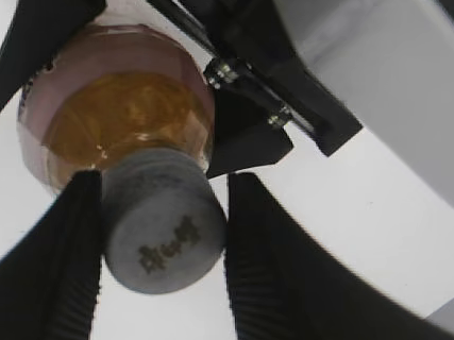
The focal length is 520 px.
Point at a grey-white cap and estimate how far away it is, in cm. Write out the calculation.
Pixel: (162, 237)
Edges: (159, 147), (169, 293)
Apparent size = √((169 - 159)² + (293 - 147)²) = 146 px
Physical size ≈ 3.1 cm
Depth = focal length · physical size / apparent size = 520 · 3.1 / 146 = 11.0 cm
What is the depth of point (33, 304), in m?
0.071
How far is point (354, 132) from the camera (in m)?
0.190
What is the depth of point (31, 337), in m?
0.063
